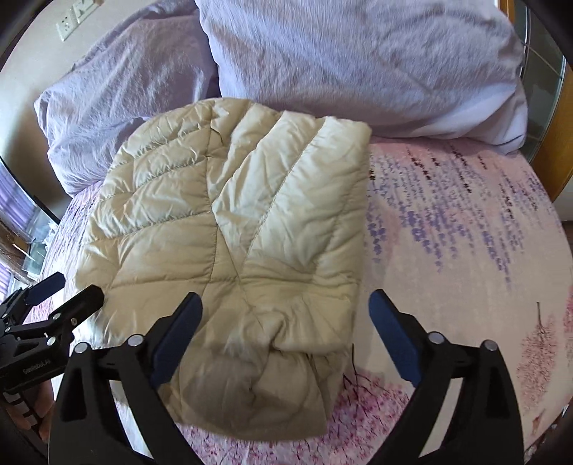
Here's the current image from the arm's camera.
1. How much distance separates the camera from the pink sheet at (465, 279)? Answer in mm. No need to be exact.
174
2. Estimate how far the pink sheet at (465, 279) lies from pixel (151, 74) in the physical scene. Answer in mm. No need to be exact.
510
3. For pixel (107, 154) and pixel (149, 145), which is farther from the camera?
pixel (107, 154)
4. How far is pixel (392, 199) from where the picture was taken? Answer in mm. No need to be exact.
242
5. Which is closer to where the photo was taken from, pixel (255, 337) or pixel (151, 74)?
pixel (255, 337)
